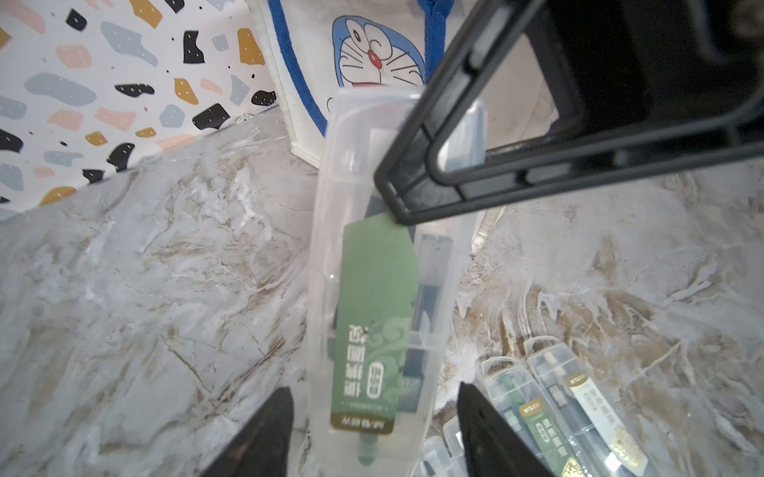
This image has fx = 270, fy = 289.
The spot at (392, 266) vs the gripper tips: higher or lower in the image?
higher

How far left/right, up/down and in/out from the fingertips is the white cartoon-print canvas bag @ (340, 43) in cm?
left by 3.2 / up by 13.1 / forward by 21.8

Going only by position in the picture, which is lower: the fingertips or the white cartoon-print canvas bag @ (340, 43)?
the fingertips

